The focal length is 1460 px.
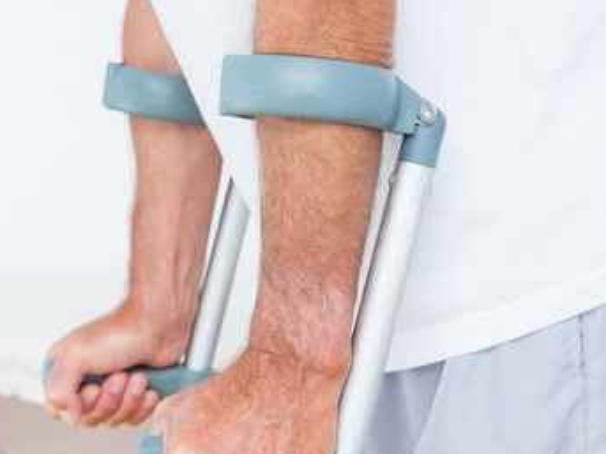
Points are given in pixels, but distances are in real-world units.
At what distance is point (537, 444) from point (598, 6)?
0.87 feet

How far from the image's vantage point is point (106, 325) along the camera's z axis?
3.69 ft

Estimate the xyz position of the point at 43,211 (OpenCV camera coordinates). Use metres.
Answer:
(-0.45, -0.03, 2.49)

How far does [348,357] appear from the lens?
0.83m

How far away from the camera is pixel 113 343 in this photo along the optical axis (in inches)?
43.9

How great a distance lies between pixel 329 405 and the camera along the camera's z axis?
0.83 m

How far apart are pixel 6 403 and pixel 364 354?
1.84 meters

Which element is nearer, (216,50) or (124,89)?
(216,50)

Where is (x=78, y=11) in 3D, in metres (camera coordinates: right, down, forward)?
(-0.38, -0.36, 2.45)

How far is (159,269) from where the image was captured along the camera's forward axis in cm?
115

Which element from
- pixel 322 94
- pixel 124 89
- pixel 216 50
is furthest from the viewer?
pixel 124 89

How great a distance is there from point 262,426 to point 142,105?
40 centimetres

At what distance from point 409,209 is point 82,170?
67.3 inches

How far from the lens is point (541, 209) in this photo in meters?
0.88

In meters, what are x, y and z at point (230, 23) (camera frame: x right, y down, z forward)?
(-0.05, -0.13, 0.92)

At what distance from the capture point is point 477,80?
88 cm

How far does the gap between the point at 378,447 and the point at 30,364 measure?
844mm

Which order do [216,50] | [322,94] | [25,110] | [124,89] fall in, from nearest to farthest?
[322,94], [216,50], [124,89], [25,110]

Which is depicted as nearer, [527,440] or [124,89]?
[527,440]

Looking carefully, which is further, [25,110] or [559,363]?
[25,110]

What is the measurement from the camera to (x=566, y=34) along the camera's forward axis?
0.88 meters

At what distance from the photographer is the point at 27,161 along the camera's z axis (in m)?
2.48

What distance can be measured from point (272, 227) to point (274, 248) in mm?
12
